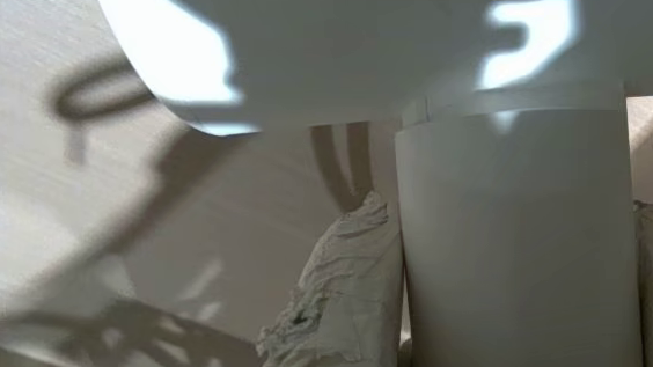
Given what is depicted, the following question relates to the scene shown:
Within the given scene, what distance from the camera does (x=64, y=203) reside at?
26.2 cm

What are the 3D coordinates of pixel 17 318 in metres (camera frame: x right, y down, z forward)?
(-0.110, 0.050, 0.288)

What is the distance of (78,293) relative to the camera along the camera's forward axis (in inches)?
11.12

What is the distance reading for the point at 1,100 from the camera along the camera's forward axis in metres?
0.243

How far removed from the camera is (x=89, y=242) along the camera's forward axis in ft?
0.887

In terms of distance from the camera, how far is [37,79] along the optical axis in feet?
0.785

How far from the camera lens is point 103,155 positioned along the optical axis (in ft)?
0.829

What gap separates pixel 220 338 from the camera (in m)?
0.297

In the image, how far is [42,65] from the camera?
9.34 inches

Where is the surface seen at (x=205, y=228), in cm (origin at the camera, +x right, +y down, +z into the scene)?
(-4.1, 1.6, 26.9)

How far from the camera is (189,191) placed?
0.261 metres
